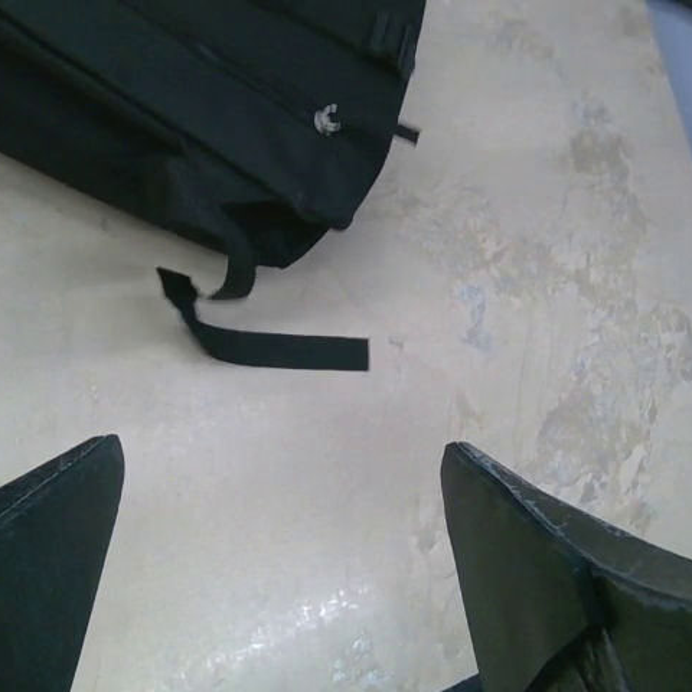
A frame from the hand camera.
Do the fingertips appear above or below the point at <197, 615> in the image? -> above
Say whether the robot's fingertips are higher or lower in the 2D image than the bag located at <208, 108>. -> lower
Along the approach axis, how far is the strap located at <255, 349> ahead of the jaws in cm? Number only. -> 21.1
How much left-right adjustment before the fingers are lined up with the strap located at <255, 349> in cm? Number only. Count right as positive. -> -3.2
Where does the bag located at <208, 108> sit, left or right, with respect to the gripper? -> left
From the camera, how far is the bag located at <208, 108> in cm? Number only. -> 36.1
